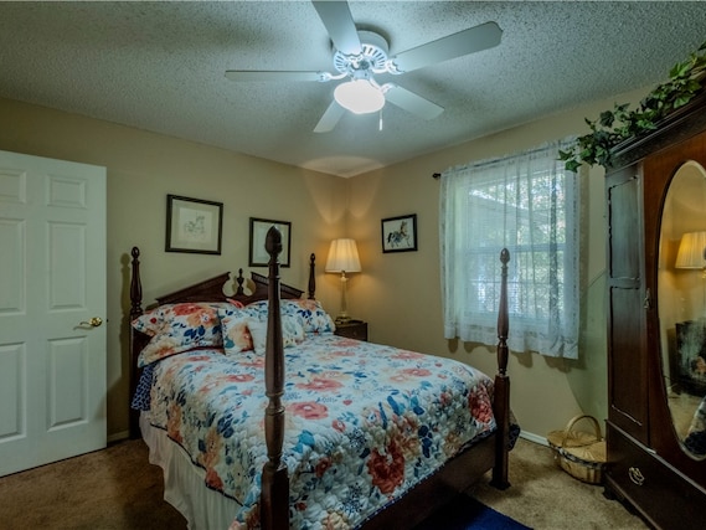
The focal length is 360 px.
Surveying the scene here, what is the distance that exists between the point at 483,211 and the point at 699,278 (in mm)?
1623

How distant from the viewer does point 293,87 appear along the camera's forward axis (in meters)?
2.21

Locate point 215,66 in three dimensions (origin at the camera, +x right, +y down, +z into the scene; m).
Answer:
(-0.77, -1.12, 2.02)

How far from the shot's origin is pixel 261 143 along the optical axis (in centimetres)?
318

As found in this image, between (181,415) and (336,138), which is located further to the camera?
(336,138)

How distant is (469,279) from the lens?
10.0 ft

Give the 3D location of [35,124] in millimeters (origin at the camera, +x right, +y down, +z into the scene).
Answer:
(-2188, -966, 2474)

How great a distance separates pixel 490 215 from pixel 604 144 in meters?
1.06

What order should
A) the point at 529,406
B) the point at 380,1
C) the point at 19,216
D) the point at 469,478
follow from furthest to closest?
the point at 529,406 > the point at 19,216 > the point at 469,478 > the point at 380,1

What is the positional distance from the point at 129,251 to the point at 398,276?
2.41m

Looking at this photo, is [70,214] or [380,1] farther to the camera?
[70,214]

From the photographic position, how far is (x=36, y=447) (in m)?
2.30

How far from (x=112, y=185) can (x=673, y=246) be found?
351 cm

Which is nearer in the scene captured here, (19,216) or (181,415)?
(181,415)

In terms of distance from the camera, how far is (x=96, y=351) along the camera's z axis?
8.30ft

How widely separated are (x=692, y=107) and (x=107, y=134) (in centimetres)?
350

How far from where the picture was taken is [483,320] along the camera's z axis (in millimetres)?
2965

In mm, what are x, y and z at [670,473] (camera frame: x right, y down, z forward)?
(1349, 885, 1512)

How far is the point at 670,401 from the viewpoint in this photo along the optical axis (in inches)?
61.7

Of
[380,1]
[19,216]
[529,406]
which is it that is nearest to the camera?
[380,1]

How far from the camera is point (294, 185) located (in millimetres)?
3853

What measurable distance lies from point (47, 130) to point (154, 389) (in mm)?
1951

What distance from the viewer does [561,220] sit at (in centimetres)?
253
